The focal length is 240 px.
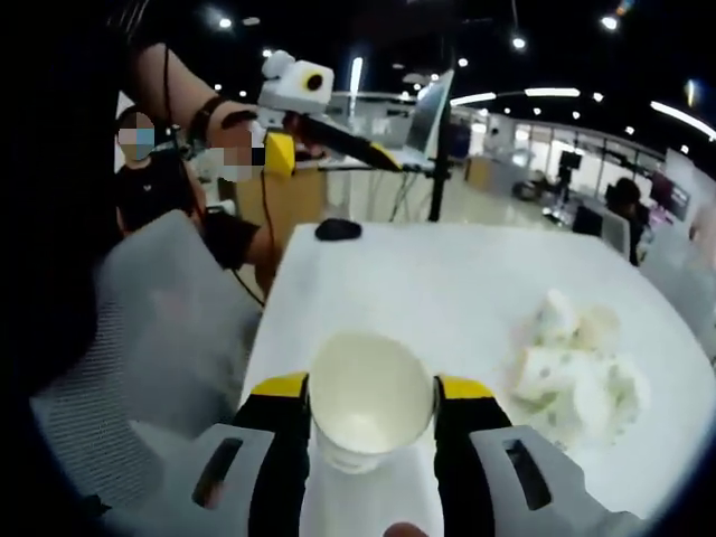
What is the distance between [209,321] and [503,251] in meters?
0.559

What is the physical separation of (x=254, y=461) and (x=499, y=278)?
43.4 cm

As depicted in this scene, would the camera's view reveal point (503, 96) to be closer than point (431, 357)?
No

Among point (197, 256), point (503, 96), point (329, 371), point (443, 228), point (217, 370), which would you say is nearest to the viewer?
point (329, 371)

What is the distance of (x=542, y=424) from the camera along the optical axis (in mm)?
155

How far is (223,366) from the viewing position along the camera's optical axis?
206 mm

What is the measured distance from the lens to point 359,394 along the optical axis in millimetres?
94

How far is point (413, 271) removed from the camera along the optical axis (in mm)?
391

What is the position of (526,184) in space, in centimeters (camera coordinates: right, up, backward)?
(342.5, 193.8, -413.8)

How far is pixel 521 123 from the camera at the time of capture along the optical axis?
398.2 centimetres

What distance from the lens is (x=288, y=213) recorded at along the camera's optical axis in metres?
1.802

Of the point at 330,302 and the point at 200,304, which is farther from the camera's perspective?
the point at 330,302

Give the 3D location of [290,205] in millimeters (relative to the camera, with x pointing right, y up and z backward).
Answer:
(-641, 537, -1778)

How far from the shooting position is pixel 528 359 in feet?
0.587

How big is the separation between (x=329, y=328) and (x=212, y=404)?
0.165 m

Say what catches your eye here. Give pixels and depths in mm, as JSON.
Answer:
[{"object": "paper cup", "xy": [369, 401], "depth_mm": 92}]

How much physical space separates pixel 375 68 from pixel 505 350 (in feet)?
19.636

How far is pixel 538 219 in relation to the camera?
351.7cm
